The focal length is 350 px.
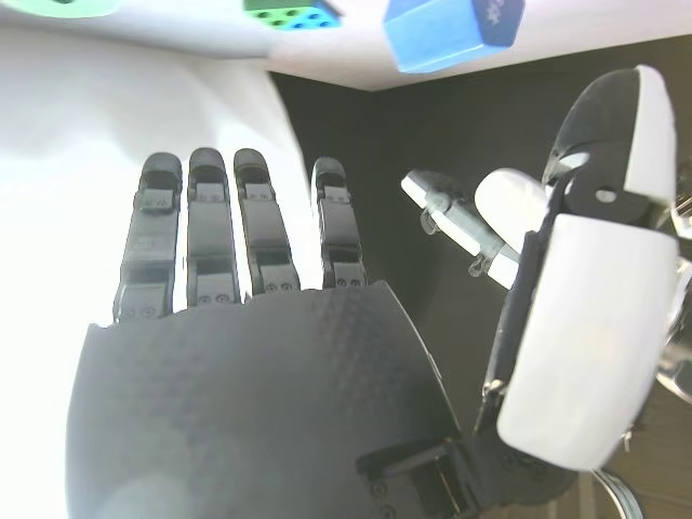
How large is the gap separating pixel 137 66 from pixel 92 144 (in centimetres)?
9.1

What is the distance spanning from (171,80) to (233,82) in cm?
7.2

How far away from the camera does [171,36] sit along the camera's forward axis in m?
0.299

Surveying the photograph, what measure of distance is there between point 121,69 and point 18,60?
0.072m

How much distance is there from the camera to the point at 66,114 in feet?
0.822

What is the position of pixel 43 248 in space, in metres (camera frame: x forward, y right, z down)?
(0.241, -0.222, -0.022)

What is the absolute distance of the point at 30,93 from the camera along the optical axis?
0.769 feet

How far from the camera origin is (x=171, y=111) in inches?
12.52

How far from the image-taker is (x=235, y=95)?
0.374 meters

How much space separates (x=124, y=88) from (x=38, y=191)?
117 mm

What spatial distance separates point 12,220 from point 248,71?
0.281m

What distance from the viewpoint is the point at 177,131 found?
1.056ft

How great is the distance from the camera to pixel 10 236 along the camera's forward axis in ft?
0.739

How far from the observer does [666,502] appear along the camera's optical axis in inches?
92.16

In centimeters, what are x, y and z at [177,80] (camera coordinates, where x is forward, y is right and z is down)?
(32.5, -16.5, -19.2)

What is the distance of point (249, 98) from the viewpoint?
1.270 ft

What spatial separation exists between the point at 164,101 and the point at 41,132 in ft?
0.358

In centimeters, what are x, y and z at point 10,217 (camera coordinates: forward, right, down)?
(22.4, -23.3, -4.2)
